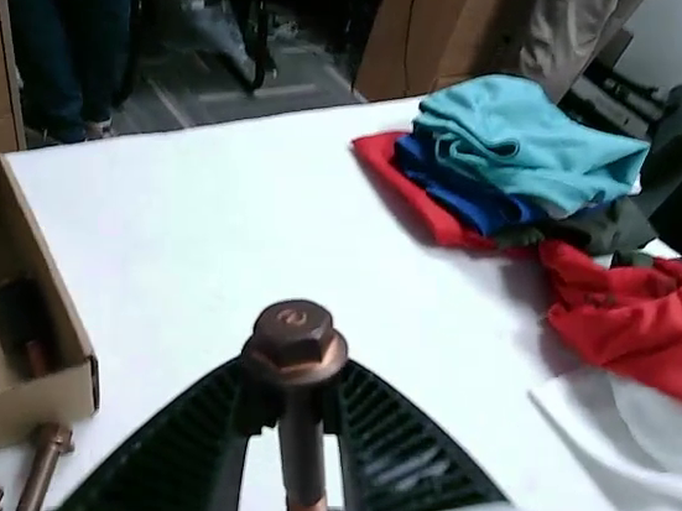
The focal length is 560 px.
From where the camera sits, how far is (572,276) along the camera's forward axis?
41.2cm

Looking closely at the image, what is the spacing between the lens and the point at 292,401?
0.117 metres

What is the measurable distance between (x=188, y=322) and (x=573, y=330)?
0.256 m

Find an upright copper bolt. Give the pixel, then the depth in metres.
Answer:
[298, 429], 0.122 metres

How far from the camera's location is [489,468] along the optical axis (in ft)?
1.056

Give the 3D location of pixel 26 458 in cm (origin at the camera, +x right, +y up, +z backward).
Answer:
(-14.6, -9.4, -25.3)

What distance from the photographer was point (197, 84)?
2017 millimetres

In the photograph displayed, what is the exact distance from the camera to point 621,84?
2.634 metres

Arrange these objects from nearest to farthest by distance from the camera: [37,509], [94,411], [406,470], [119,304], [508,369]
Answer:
[406,470]
[37,509]
[94,411]
[119,304]
[508,369]

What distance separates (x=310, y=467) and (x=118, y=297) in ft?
0.789

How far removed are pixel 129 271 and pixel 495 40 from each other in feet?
6.906

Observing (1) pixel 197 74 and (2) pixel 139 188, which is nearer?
(2) pixel 139 188

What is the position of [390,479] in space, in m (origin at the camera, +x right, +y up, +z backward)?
(0.008, -0.036, -0.089)

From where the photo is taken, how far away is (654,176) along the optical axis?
190.9 centimetres

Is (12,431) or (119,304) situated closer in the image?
(12,431)

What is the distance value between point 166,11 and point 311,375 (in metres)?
2.568

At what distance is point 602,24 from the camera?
1.870 m

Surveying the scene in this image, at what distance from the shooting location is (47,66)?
1365 mm
